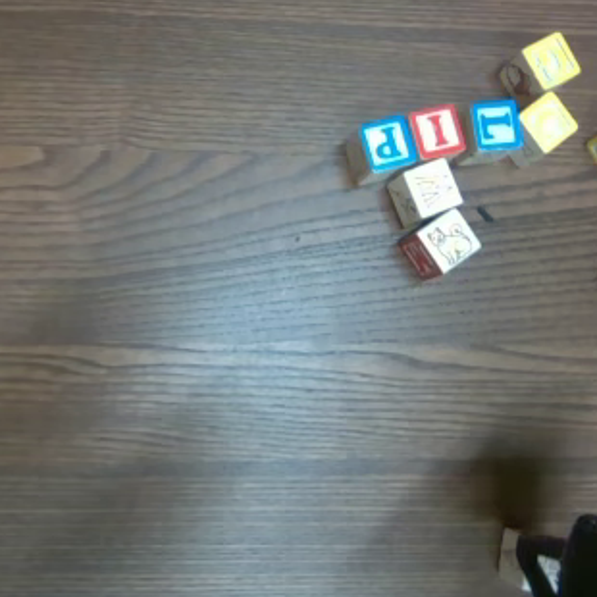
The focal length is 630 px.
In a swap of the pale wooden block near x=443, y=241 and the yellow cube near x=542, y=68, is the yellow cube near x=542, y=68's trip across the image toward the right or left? left
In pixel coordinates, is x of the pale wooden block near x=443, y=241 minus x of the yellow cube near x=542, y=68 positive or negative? negative
